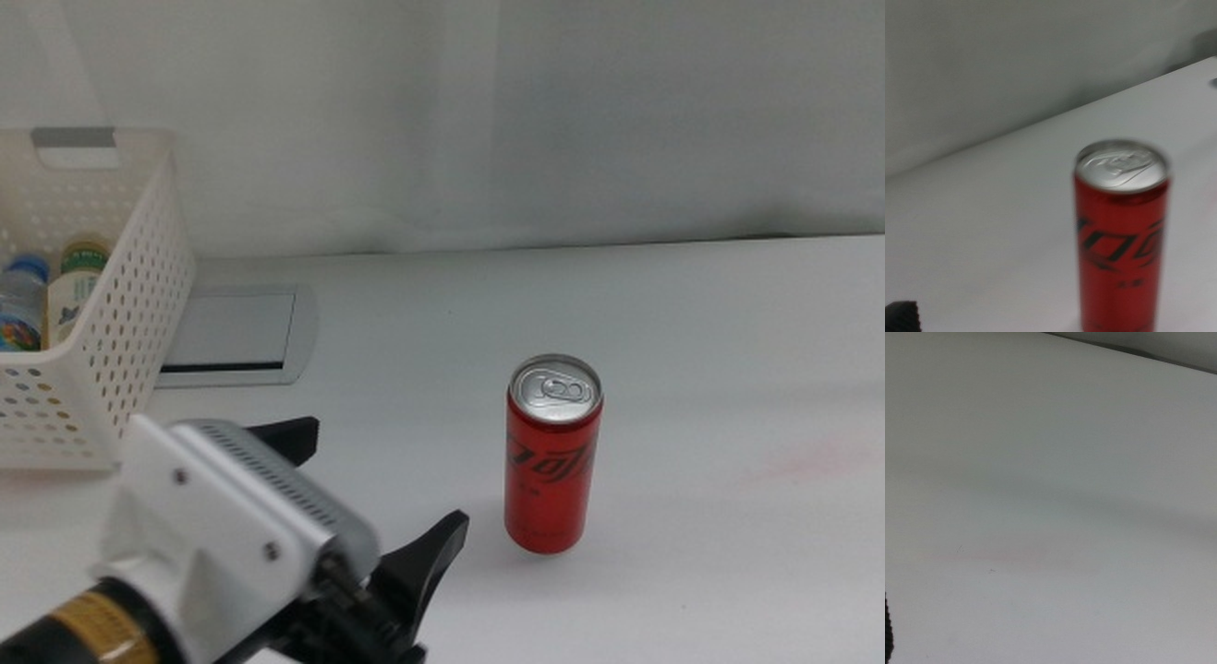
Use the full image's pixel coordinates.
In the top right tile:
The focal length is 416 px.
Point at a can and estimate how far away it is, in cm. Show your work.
Position in the image: (1120, 242)
Opposite edges: (1077, 235), (1164, 235)
Apparent size = 1164 - 1077 = 87 px
Physical size ≈ 4.7 cm
Depth = focal length × physical size / apparent size = 416 × 4.7 / 87 = 22.5 cm
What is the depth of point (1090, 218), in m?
0.213
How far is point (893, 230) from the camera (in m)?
0.378
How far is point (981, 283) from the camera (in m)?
0.329
